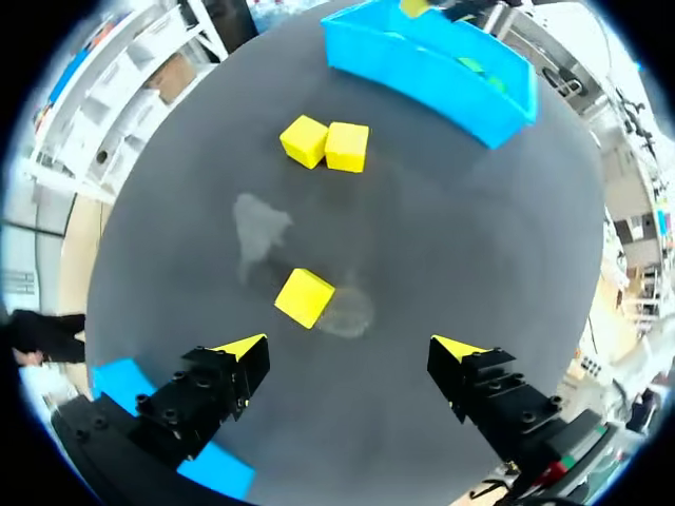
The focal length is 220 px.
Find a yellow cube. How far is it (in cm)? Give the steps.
Position in the image: (306, 294)
Endpoints: (291, 317), (317, 276)
Apparent span = √((317 - 291)² + (317 - 276)²) = 49 px
Real span ≈ 3.3 cm
Distance = focal length × real span / apparent span = 220 × 3.3 / 49 = 14.8 cm
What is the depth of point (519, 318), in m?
0.17
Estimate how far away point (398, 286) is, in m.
0.18
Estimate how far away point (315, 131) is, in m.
0.16
